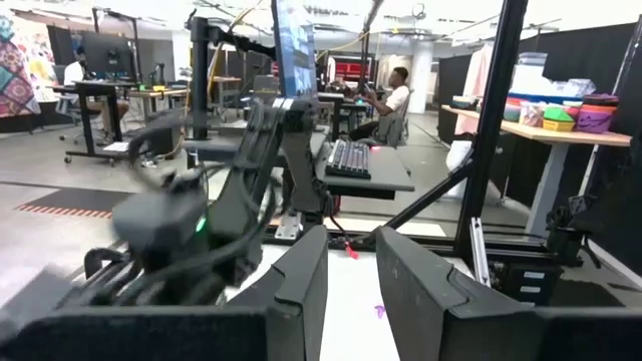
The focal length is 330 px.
[INFO] pixel (549,149) camera depth: 2.4 m
[INFO] pixel (337,35) z-depth: 5.2 m
[INFO] estimated depth of pixel (47,147): 4.3 m
[INFO] viewer distance to pixel (559,195): 2.2 m
[INFO] pixel (415,164) camera depth: 4.2 m
